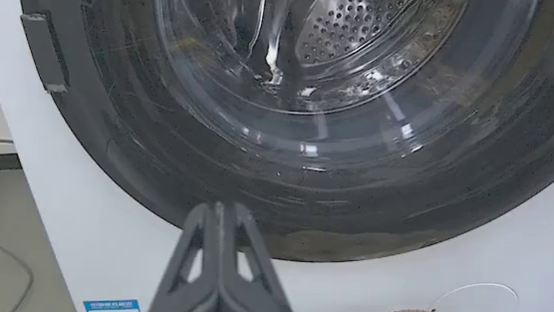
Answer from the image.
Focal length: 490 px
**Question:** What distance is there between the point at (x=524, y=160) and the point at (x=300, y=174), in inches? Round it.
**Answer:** 8 in.

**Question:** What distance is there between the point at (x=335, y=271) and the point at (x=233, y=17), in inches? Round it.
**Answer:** 12 in.

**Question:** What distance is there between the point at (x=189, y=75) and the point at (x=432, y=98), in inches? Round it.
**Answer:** 9 in.

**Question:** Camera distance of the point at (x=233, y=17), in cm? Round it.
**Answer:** 44 cm.

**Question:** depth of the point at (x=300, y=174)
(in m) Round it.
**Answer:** 0.47 m.

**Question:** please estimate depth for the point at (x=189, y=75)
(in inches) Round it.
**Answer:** 17 in.

